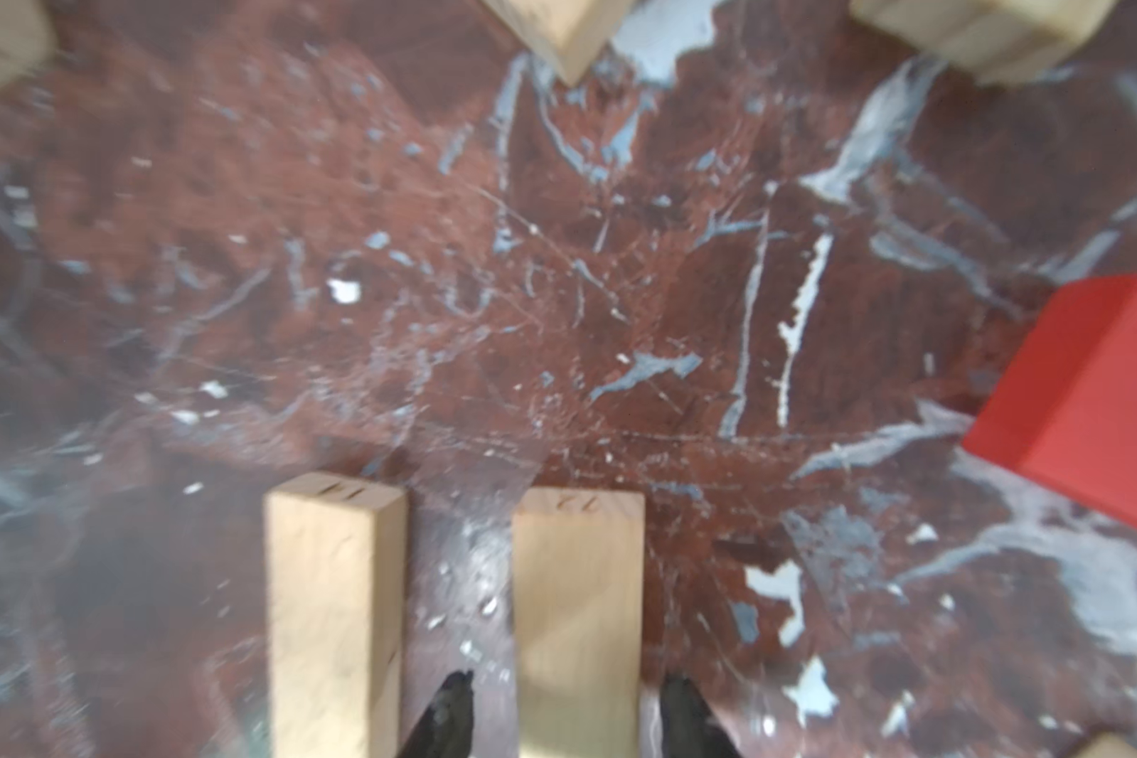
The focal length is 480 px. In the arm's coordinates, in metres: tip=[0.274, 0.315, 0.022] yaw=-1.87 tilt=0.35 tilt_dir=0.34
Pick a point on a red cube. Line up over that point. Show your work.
Red cube: at (1121, 413)
Where the gripper would land: (556, 693)
Error right in the picture ≈ 0.083 m
Error up in the picture ≈ 0.055 m
Picture right, in the arm's axes = (cos(yaw), sin(yaw)) = (cos(-1.87), sin(-1.87)) = (-0.295, -0.956)
Picture up, in the arm's axes = (-sin(yaw), cos(yaw)) = (0.956, -0.295)
Move = error right × picture right + error up × picture up = 0.083 × (-0.295, -0.956) + 0.055 × (0.956, -0.295) = (0.028, -0.096) m
Goal = tip + move = (0.274, 0.315) + (0.028, -0.096) = (0.302, 0.219) m
Distance to move = √(0.028² + (-0.096)²) = 0.100 m
Already lined up (within 0.02 m)? 0.100 ≥ 0.02, so no
